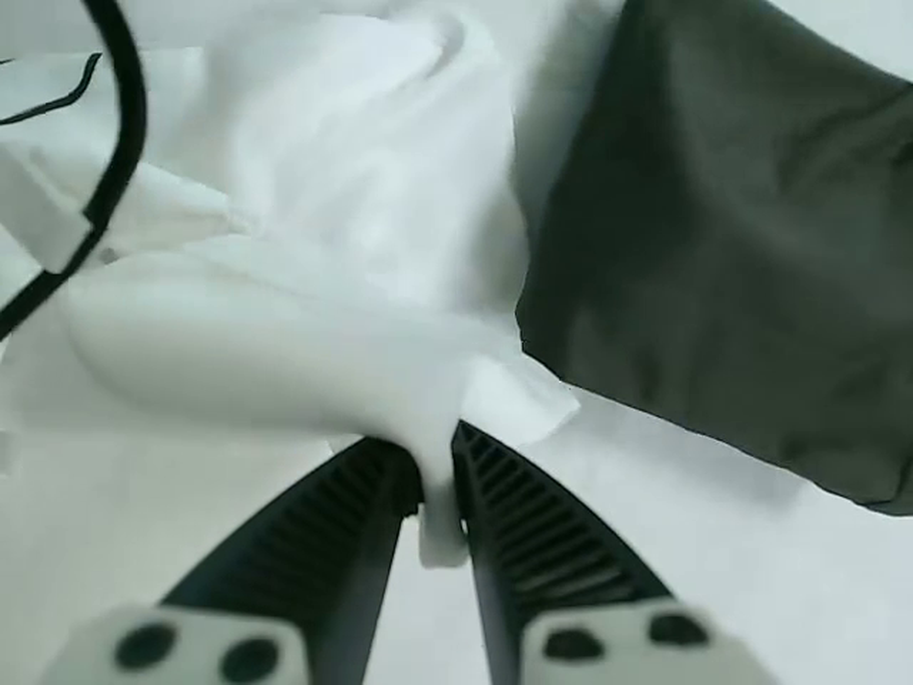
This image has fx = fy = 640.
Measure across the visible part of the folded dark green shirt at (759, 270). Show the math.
Real size ≈ 14.3 cm
Edges: (699, 433), (842, 50)
Size in pixels = sqrt((842 - 699)^2 + (433 - 50)^2) = 409 px
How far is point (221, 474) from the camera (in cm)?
21.4
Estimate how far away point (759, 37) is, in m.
0.22
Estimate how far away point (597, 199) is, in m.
0.20
